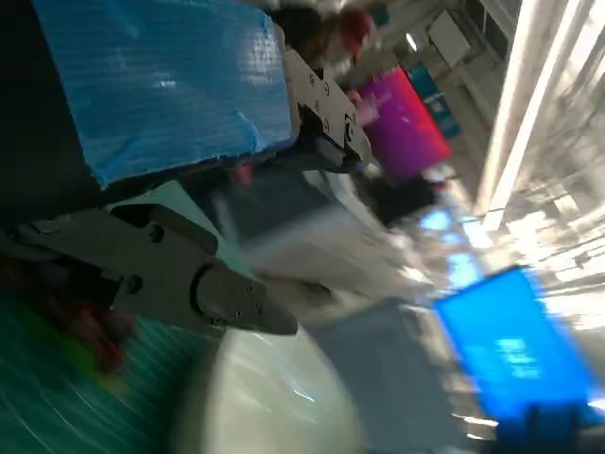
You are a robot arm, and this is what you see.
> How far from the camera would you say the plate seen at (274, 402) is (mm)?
396 mm
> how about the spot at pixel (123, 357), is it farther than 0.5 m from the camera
No
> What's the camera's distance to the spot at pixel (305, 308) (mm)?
2562 mm
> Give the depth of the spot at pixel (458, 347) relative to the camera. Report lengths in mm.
1398 mm
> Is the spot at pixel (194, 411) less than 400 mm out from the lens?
Yes
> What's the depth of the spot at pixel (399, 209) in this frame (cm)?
218.8 cm
